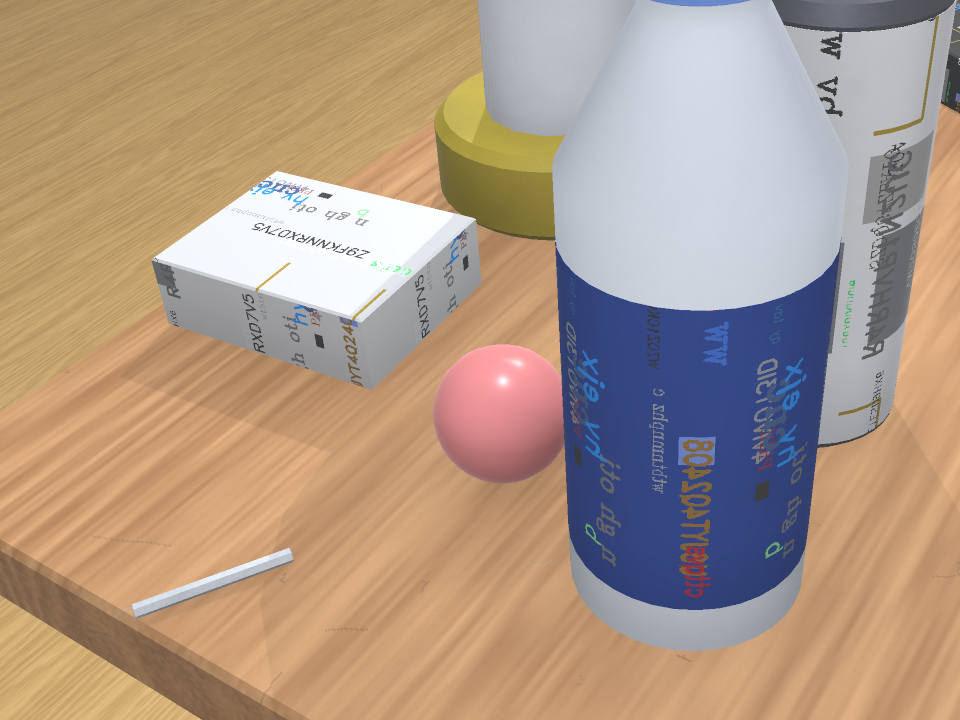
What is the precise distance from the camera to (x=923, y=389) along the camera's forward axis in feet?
1.243

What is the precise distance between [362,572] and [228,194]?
1.865 m

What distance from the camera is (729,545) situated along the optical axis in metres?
0.283

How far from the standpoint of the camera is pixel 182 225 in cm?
204.8

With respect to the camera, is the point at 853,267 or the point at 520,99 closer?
the point at 853,267

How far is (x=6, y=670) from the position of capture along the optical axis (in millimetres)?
1304

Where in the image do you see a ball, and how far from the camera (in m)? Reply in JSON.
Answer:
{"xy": [500, 413], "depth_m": 0.334}

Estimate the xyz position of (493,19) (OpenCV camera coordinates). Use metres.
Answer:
(0.005, -0.123, 0.445)

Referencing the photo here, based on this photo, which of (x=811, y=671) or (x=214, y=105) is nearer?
(x=811, y=671)

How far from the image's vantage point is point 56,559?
348 mm

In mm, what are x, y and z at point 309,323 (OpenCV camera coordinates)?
(-55, -12, 397)

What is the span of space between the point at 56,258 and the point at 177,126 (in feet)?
1.564

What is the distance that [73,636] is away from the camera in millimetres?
358

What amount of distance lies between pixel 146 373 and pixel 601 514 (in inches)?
7.55

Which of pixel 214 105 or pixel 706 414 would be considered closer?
pixel 706 414

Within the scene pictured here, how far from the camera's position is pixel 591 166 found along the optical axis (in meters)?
0.244

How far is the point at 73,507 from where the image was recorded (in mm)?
365

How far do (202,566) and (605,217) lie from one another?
0.166 metres
